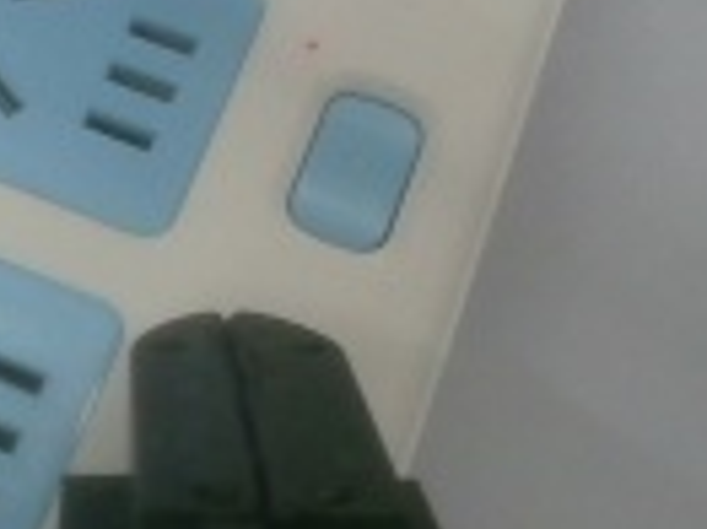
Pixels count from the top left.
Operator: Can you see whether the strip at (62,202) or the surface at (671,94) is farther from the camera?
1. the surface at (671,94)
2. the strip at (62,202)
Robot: 1.
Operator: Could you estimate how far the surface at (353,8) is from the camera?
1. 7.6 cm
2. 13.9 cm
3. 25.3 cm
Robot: 2.
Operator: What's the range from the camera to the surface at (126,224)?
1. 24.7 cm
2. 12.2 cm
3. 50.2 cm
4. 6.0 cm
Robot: 2.
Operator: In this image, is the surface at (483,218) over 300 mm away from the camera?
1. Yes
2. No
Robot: 2.
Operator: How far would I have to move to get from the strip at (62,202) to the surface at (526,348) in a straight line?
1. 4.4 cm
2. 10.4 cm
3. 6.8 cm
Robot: 3.
